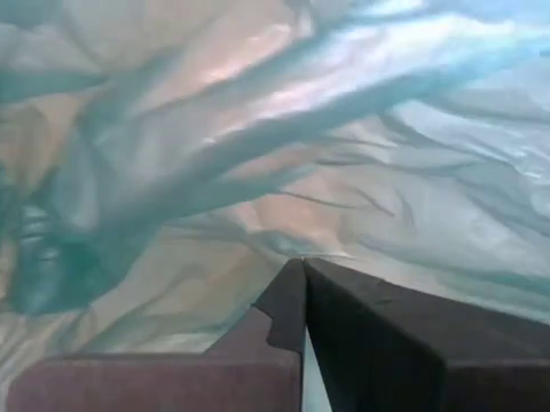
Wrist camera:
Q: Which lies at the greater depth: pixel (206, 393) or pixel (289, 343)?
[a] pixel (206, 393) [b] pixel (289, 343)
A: b
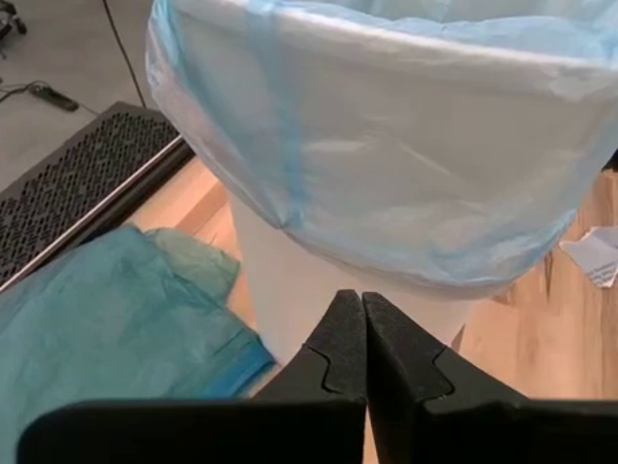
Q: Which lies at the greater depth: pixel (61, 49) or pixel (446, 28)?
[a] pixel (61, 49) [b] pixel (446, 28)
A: a
